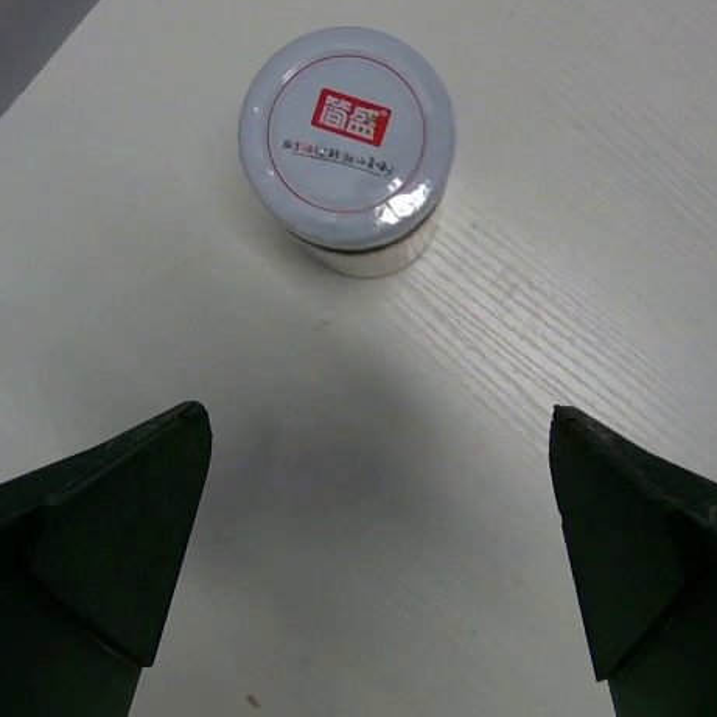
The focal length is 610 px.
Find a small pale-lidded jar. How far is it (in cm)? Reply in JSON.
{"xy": [349, 142], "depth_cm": 17.0}
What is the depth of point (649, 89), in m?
0.264
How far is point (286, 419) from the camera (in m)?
0.265
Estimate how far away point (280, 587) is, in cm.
26.5
